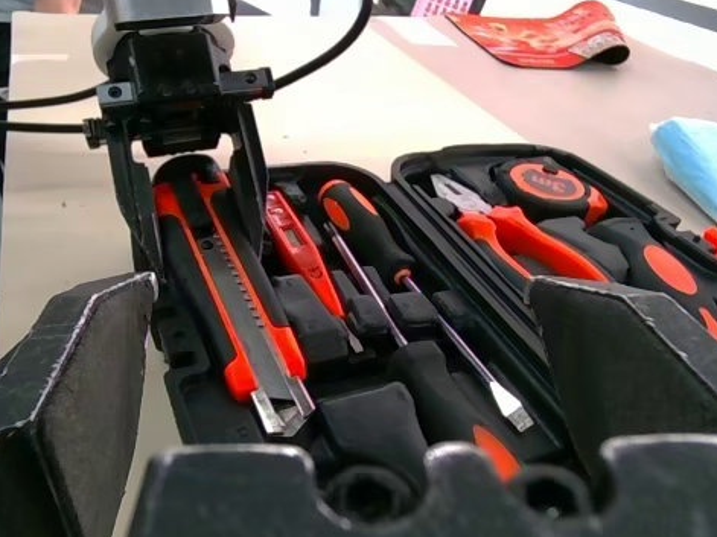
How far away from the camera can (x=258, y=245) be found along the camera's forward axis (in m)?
0.258

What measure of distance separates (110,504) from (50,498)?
0.013 m

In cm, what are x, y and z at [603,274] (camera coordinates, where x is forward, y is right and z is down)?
(30.0, 11.7, 0.3)

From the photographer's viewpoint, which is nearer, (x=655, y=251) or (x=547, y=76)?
(x=655, y=251)

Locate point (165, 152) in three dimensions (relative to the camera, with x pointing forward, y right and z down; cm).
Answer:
(27.2, -8.9, -5.4)

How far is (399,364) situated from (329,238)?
9.8 centimetres

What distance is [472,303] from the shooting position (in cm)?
27.3

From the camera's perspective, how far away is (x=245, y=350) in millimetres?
209

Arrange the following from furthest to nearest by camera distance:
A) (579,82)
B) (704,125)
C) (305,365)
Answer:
(579,82)
(704,125)
(305,365)

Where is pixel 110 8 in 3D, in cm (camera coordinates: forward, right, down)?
(22.3, -9.4, -10.0)

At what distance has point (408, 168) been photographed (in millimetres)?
377

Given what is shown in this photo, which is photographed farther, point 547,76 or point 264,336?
point 547,76

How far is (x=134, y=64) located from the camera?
0.232 m

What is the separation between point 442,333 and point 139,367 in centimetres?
18.6

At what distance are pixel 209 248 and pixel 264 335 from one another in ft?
0.177

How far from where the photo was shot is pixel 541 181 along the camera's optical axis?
1.235 feet

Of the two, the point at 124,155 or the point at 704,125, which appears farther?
the point at 704,125

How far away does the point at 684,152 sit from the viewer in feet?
1.537

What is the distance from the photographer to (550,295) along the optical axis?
0.099 meters

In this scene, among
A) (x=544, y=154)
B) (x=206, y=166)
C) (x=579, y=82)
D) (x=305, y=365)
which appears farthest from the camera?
(x=579, y=82)

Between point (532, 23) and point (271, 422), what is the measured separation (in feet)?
2.582

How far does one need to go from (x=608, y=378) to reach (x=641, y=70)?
2.459ft

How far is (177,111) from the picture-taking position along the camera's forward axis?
246 millimetres
